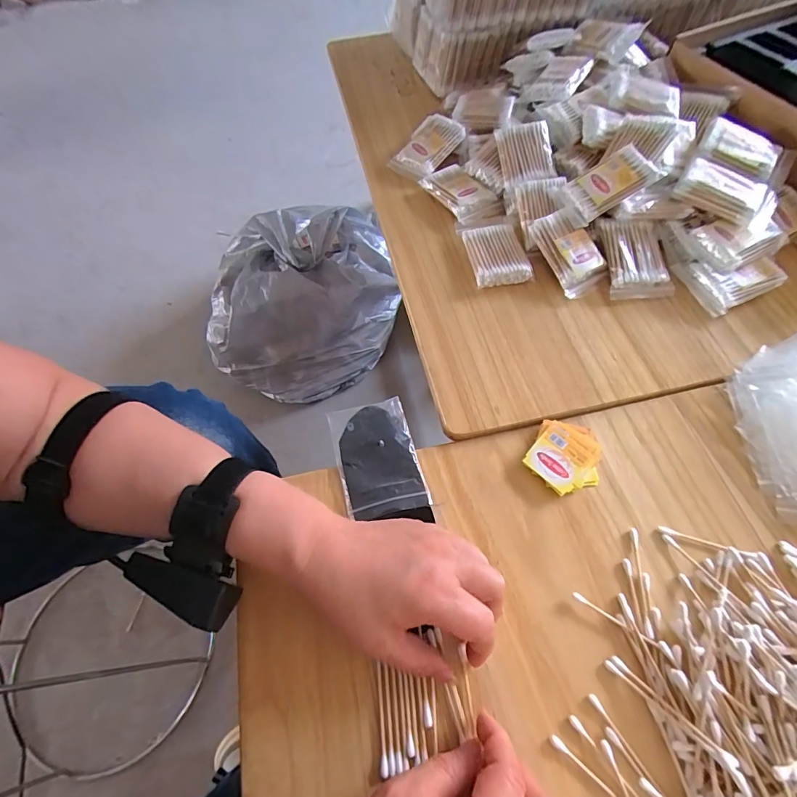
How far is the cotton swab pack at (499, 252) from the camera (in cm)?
44.8
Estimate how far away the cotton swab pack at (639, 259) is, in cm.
42.4
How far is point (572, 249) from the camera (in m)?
0.420
